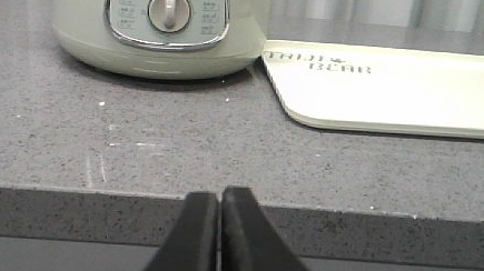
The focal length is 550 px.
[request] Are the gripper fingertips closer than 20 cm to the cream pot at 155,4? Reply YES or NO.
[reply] NO
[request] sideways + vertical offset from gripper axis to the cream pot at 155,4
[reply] left: 4.8 cm, down: 4.3 cm
